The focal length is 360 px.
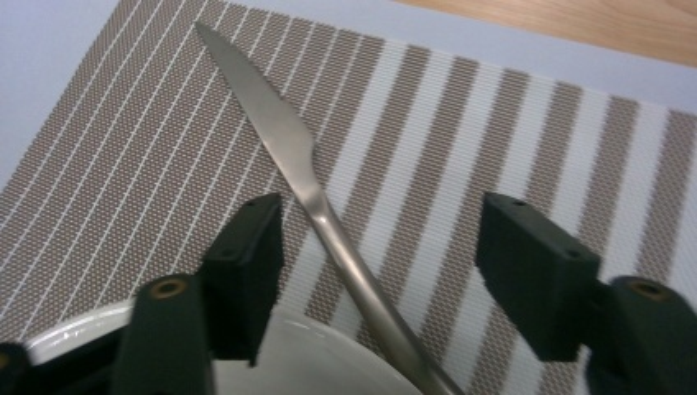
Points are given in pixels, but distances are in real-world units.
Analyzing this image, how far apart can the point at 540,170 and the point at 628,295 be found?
0.095 meters

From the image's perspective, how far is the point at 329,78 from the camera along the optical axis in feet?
0.555

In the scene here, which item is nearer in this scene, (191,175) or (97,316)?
(97,316)

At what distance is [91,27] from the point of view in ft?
0.640

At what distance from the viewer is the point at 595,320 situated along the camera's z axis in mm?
66

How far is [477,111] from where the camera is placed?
0.513 ft

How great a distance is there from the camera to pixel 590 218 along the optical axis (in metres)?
0.140

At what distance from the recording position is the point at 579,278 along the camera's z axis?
67 millimetres

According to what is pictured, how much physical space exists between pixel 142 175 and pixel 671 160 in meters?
0.228

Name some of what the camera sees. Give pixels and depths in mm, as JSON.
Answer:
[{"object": "striped placemat", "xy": [508, 116], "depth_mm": 154}, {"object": "white plate", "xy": [329, 359], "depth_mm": 107}, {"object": "steel table knife", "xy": [283, 137], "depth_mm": 163}]

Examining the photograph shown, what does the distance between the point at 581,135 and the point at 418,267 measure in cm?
8.8

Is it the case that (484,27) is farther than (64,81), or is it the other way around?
(64,81)

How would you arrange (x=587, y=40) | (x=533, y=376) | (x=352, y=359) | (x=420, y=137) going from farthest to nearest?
(x=587, y=40) > (x=420, y=137) > (x=533, y=376) > (x=352, y=359)

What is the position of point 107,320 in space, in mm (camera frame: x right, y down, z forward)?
(-76, 39, 113)

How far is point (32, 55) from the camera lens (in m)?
0.194

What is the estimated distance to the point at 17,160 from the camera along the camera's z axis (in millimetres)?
177

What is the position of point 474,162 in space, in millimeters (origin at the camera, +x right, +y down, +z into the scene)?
(53, -15, 151)

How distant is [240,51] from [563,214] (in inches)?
6.49
